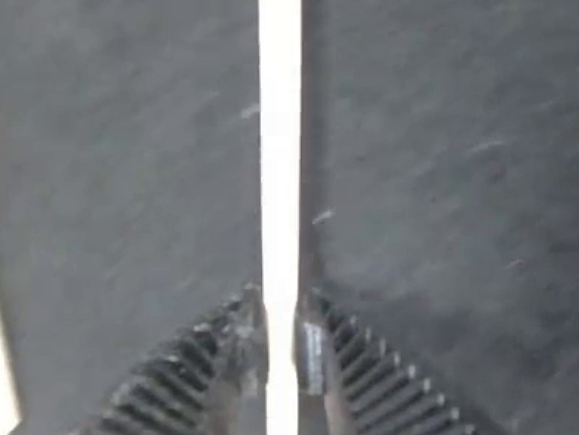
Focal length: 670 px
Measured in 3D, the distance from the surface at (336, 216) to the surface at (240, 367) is 3.2cm.
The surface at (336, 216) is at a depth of 12.3cm.
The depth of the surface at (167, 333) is 13.1cm.
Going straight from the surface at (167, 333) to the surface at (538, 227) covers 7.4cm.
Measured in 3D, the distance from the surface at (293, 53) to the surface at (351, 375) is 5.3cm.
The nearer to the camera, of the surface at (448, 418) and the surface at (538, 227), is the surface at (448, 418).
